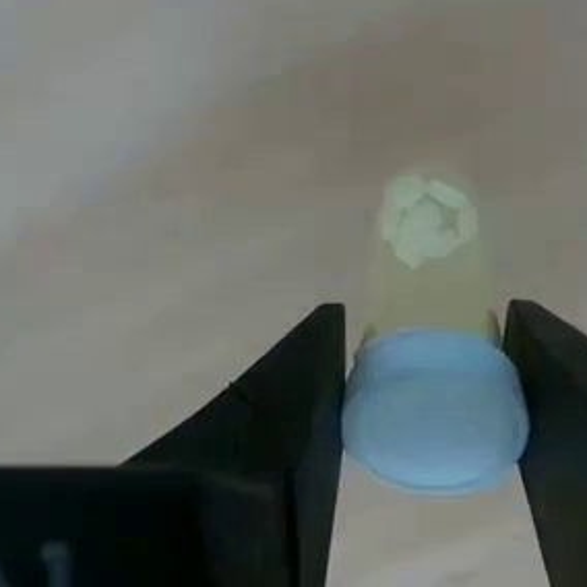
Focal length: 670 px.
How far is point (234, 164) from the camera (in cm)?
15.6
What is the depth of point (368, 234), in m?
0.162
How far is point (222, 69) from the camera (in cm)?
14.8
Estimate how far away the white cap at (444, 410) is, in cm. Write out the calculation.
Actual span ≈ 2.4 cm
Endpoints: (344, 410), (526, 410)
Span in the image = 526 − 344 = 182 px
Depth = focal length × actual span ÷ span in the image = 670 × 2.4 ÷ 182 = 8.8 cm
